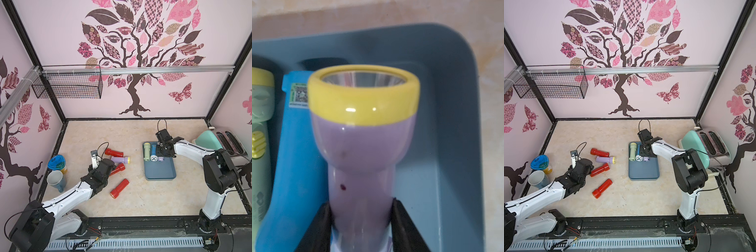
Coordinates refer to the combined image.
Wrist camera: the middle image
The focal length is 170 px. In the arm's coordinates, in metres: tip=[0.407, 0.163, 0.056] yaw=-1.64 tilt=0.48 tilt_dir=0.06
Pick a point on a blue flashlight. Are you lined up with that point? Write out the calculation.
Blue flashlight: pixel (294, 180)
Going straight down, the gripper lands at: (366, 185)
Offset right in the image ≈ -0.039 m
Offset up in the image ≈ 0.017 m
Image right, in the arm's axes = (cos(yaw), sin(yaw)) = (cos(-1.64), sin(-1.64)) = (-0.069, -0.998)
Image up, in the arm's axes = (-sin(yaw), cos(yaw)) = (0.998, -0.069)
Move = offset right × image right + offset up × image up = -0.039 × (-0.069, -0.998) + 0.017 × (0.998, -0.069) = (0.020, 0.038) m
Goal = tip + move = (0.407, 0.163) + (0.020, 0.038) = (0.427, 0.201) m
Length of the move = √(0.020² + 0.038²) = 0.043 m
Lined up (within 0.02 m)? 0.043 ≥ 0.02, so no
